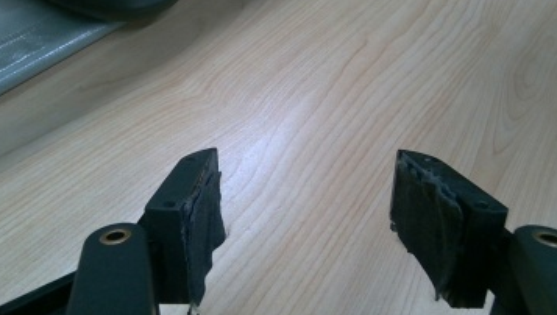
Q1. is the spot at [370, 300] behind the spot at [188, 42] depth-wise
A1. No.

Q2. Range to the spot at [482, 19]? (Unit: cm)
A2. 33.9 centimeters.

Q3. Say the depth of the spot at [289, 148]. (Unit: cm)
A3. 20.7 centimeters.

